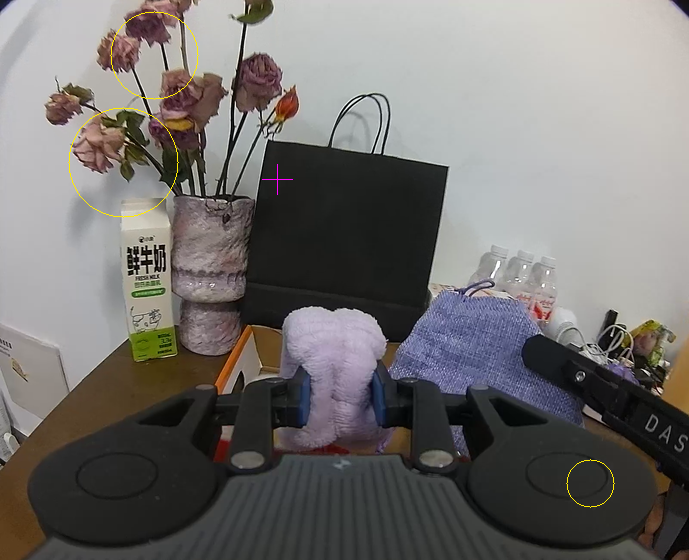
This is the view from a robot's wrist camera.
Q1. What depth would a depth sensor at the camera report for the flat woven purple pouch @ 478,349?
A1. 16.8 centimeters

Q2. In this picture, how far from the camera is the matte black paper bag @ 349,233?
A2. 42.6 centimeters

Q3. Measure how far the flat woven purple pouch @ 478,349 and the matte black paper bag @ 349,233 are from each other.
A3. 28.8 centimeters

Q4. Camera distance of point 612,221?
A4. 53.6 centimeters

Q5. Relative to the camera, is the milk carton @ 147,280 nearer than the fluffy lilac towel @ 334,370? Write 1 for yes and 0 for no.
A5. 0

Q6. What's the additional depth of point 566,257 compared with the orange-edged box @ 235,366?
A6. 21.7 centimeters

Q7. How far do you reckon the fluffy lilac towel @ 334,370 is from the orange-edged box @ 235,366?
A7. 25.2 centimeters

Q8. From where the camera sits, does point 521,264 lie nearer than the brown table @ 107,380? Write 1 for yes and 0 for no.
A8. 0

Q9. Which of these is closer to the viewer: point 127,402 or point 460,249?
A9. Point 127,402

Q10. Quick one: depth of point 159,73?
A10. 42.9 centimeters

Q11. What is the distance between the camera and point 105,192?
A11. 48.9 centimeters

